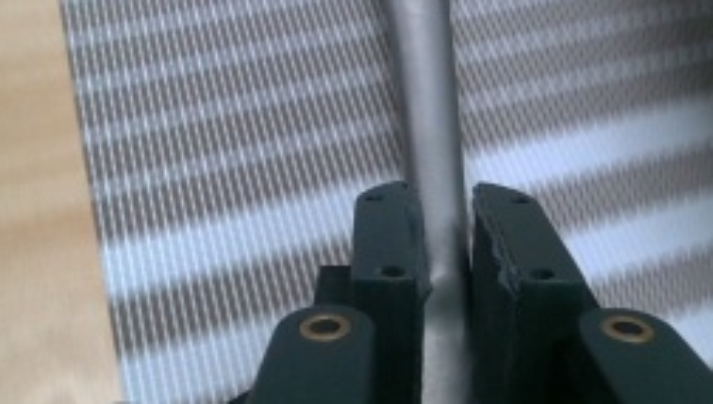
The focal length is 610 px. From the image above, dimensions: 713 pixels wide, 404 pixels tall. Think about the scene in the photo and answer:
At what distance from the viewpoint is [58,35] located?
0.141 metres

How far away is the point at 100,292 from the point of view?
0.382ft

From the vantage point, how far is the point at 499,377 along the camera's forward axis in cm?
8.2

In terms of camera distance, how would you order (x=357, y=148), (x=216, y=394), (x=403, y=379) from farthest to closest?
1. (x=357, y=148)
2. (x=216, y=394)
3. (x=403, y=379)

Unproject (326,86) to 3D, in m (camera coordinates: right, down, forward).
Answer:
(-0.006, -0.025, 0.137)

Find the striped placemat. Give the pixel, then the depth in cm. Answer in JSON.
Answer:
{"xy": [227, 120], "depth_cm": 13.3}

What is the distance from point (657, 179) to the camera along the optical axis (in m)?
0.129

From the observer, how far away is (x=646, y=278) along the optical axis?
0.119m

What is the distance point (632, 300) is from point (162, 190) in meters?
0.096

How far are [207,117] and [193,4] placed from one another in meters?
0.031

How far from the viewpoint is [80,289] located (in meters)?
0.117

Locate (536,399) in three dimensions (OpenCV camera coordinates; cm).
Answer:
(2.4, 2.7, 7.9)

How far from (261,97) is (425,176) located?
0.147 feet

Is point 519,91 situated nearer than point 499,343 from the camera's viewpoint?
No

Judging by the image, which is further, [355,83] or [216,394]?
[355,83]

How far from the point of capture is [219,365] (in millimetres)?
110

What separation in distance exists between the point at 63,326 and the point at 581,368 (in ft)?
0.299

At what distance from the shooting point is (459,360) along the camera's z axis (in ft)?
0.317
